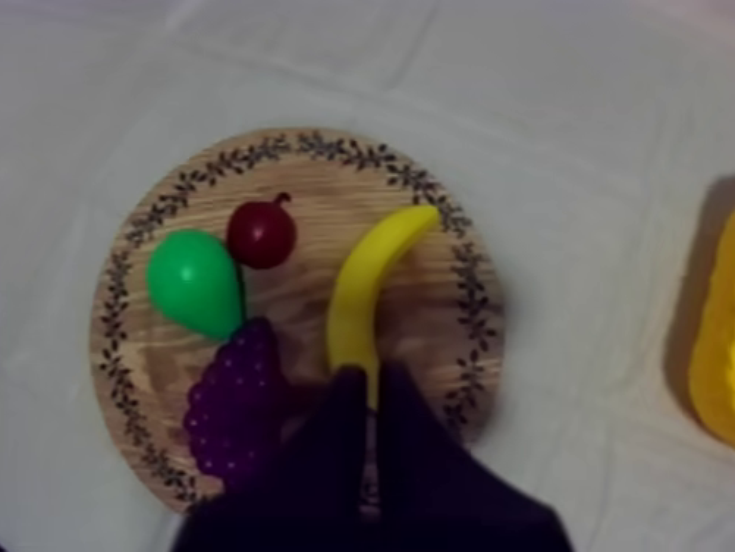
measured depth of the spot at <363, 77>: 44.0 cm
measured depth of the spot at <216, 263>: 36.2 cm
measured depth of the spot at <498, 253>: 40.3 cm
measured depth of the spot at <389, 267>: 38.0 cm
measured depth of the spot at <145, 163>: 43.4 cm
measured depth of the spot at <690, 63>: 43.2 cm
